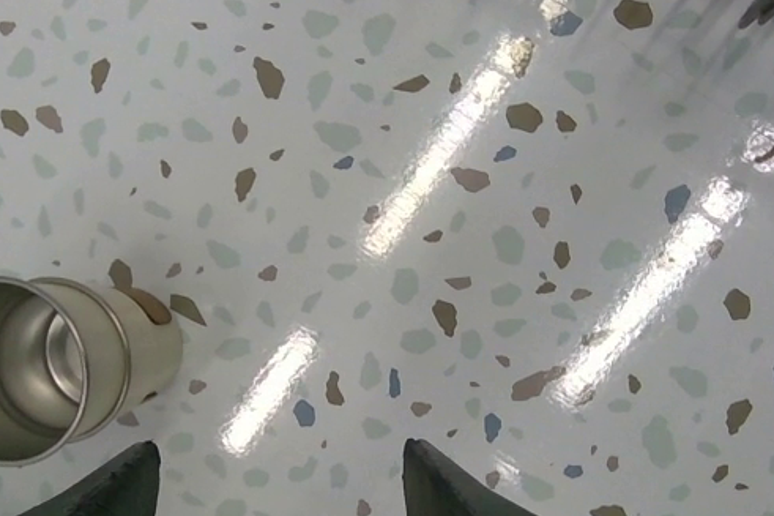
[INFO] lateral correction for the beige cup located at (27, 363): Left.
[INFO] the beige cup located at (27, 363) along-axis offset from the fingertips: 11.0 cm.
